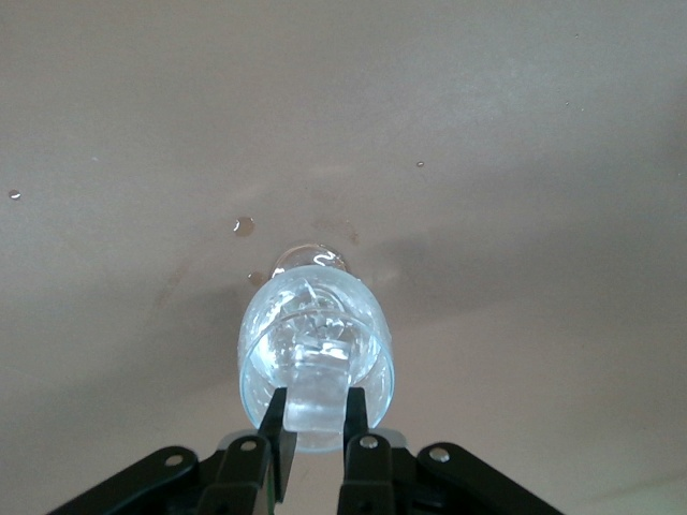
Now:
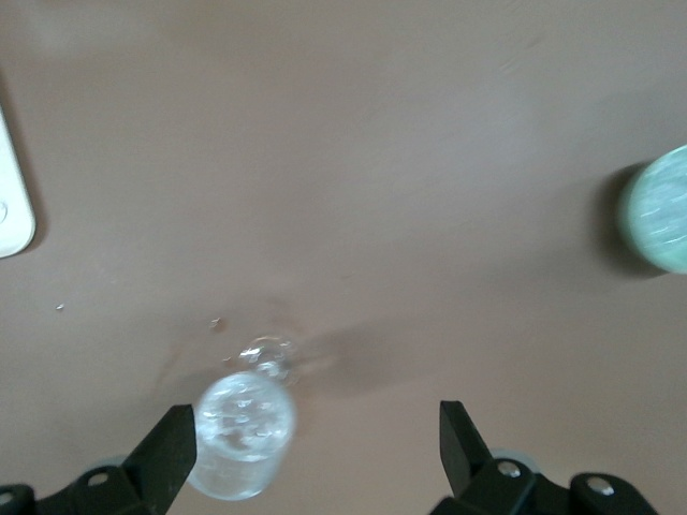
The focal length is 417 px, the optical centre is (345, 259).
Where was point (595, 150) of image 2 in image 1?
out of view
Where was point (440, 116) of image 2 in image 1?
out of view
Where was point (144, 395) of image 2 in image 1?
[138, 320]
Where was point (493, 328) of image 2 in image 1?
[597, 242]
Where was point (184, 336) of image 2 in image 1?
[194, 240]
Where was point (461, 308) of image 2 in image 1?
[560, 214]
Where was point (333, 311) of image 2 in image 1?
[398, 212]
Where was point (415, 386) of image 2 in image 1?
[497, 314]
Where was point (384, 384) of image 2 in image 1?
[458, 310]
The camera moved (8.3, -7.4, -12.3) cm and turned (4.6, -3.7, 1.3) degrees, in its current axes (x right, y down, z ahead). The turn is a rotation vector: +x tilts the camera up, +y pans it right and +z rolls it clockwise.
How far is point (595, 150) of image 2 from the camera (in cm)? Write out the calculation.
Match in image 1: out of view, so can't triangulate
Estimated depth ≈ 47.8 cm
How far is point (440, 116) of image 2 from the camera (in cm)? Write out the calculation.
Match in image 1: out of view, so can't triangulate
Estimated depth ≈ 47.0 cm
